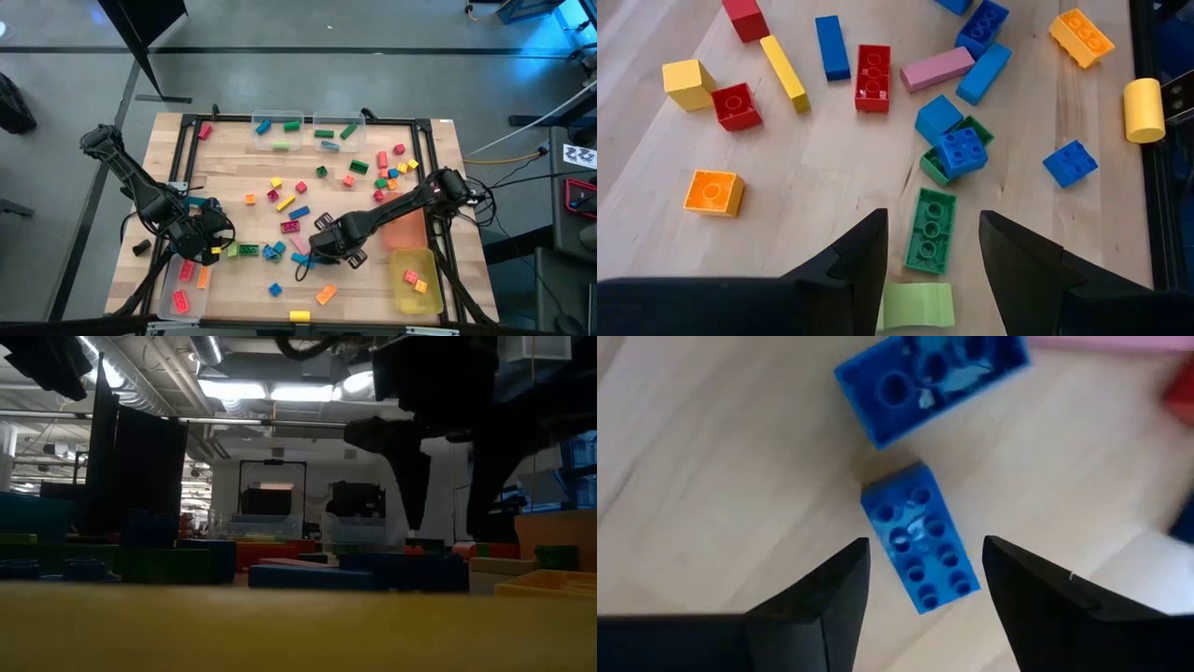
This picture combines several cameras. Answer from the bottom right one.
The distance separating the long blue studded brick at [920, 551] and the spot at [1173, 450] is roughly 5 inches.
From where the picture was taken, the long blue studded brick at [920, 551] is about 5 inches away.
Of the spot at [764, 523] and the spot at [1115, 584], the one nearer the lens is the spot at [764, 523].
